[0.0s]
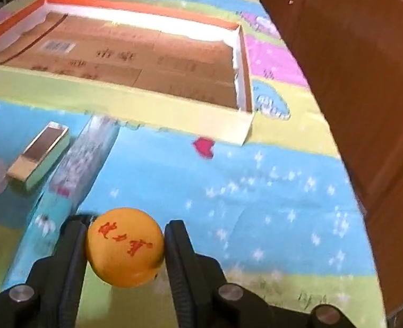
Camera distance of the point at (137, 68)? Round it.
34 cm
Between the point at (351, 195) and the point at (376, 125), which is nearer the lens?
the point at (351, 195)
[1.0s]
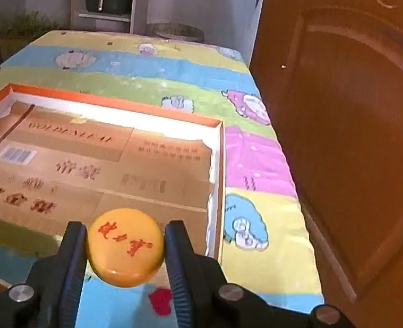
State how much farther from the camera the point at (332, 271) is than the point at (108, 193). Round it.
30 cm
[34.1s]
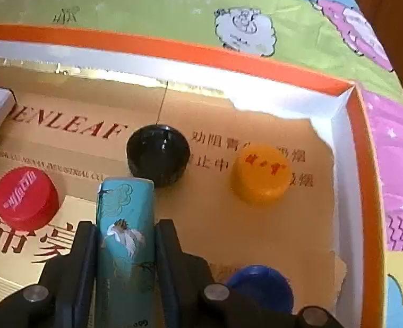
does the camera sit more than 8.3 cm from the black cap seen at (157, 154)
yes
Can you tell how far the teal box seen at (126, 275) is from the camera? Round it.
11 cm
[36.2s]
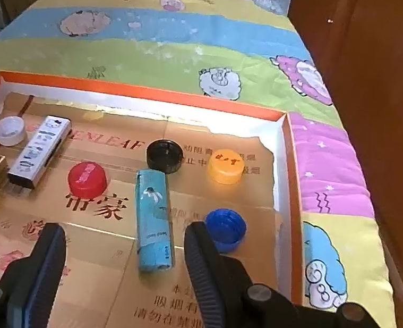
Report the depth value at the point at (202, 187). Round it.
26 cm
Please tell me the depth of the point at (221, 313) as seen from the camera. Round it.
8 cm
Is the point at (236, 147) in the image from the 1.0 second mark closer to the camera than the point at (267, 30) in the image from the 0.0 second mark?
yes
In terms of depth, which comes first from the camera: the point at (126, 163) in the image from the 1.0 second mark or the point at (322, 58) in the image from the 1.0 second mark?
the point at (126, 163) in the image from the 1.0 second mark
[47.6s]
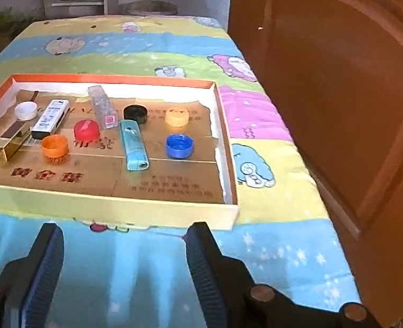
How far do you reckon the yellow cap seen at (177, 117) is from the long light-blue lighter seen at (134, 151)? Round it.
9 cm
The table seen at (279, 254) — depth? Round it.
28 cm
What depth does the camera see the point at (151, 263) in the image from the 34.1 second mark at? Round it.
11 cm
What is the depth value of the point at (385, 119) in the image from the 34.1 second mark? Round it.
21 cm
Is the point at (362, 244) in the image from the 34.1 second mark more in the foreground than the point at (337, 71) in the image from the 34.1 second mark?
yes
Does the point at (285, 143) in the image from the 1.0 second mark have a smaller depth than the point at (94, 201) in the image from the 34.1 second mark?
no
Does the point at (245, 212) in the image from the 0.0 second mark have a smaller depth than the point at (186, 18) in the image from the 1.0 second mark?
yes
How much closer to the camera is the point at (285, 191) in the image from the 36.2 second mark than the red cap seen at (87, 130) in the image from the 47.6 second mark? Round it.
10 cm
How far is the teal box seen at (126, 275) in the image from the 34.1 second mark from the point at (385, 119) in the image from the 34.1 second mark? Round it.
21 cm
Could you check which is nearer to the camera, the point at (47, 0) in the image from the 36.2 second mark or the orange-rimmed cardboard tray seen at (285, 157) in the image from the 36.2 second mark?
the orange-rimmed cardboard tray seen at (285, 157) in the image from the 36.2 second mark
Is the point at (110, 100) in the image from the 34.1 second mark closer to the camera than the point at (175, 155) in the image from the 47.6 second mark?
yes
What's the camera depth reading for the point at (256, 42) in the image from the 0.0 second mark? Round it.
48 cm
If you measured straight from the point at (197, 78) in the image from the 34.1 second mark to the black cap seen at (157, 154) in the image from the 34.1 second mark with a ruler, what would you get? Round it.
6 cm
